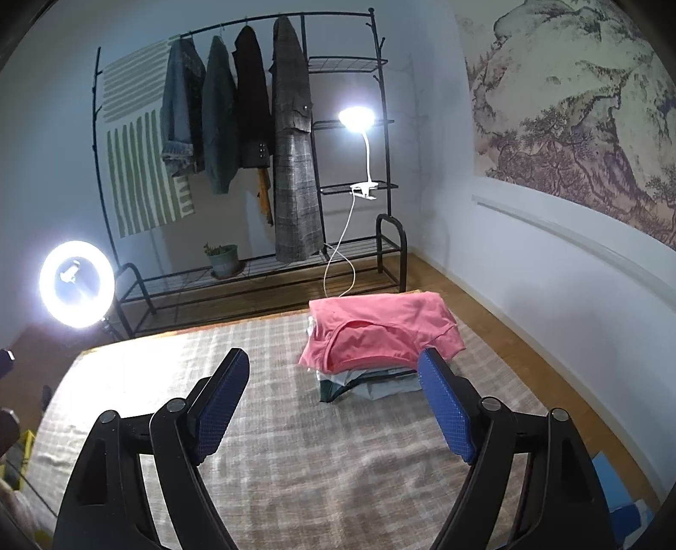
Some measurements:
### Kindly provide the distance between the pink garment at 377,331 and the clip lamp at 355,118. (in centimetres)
70.0

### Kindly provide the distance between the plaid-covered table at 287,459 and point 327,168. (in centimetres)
139.4

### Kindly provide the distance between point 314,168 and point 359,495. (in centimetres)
110.5

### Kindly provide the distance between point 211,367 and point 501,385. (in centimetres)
58.5

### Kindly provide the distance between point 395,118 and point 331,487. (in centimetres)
166.3

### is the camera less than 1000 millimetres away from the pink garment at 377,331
Yes

